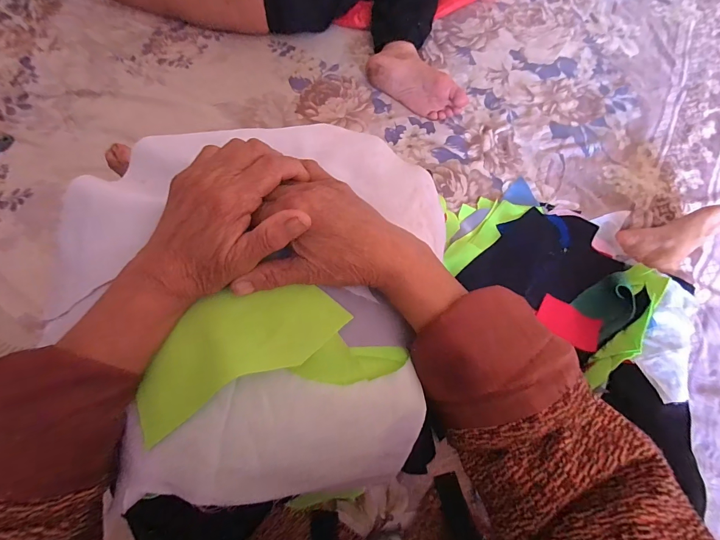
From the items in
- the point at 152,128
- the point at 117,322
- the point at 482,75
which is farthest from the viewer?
the point at 482,75

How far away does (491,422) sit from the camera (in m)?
0.242

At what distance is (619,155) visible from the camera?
0.710 m

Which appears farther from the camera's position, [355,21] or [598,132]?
[355,21]

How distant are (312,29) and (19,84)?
676 mm

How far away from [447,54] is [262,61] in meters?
0.438

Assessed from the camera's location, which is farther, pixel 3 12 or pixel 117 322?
pixel 3 12

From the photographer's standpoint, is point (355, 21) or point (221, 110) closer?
point (221, 110)

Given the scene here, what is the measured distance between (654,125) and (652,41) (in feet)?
0.880

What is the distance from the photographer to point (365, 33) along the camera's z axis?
0.823 metres

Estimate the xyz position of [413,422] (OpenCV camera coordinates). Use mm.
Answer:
(40, 114, 259)

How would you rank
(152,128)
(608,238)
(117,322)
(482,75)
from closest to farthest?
(117,322), (608,238), (152,128), (482,75)

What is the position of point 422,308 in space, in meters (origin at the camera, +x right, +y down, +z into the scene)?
(0.043, 0.027, 0.239)

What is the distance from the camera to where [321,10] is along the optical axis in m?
0.817

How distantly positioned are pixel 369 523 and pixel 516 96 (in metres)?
0.864

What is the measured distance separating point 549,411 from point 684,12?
1.185 metres

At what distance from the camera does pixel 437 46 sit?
2.712 feet

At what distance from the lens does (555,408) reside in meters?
0.234

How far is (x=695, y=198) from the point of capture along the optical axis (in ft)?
2.222

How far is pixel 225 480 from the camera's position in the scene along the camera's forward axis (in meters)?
0.234

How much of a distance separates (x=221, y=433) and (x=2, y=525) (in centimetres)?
11.2

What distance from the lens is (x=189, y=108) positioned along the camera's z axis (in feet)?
2.467

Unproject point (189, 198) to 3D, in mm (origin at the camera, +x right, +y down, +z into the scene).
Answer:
(-114, -47, 231)
